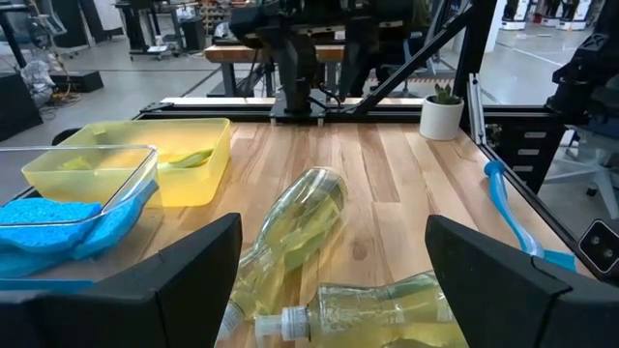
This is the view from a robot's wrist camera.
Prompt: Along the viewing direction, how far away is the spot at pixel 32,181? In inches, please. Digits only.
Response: 17.1

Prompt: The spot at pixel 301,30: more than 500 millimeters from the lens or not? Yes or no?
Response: no

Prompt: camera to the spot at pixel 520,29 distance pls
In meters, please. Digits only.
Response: 5.170

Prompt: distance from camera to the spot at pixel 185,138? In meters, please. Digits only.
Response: 0.605

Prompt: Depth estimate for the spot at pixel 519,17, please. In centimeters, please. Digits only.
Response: 506.4

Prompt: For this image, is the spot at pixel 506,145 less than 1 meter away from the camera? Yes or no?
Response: yes

